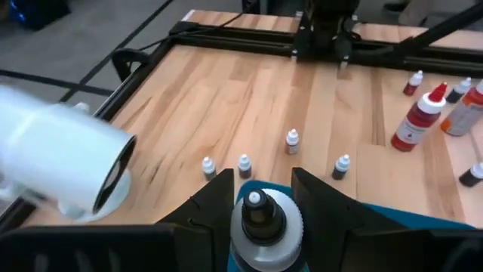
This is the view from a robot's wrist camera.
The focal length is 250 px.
Q: width of the red-capped food coloring bottle near [425, 112]?
A: 0.033 m
Q: How long is the red-capped food coloring bottle near [425, 112] from one end to the other?
A: 0.113 m end to end.
Q: Depth reading at the red-capped food coloring bottle near [425, 112]?
A: Estimated at 0.326 m.
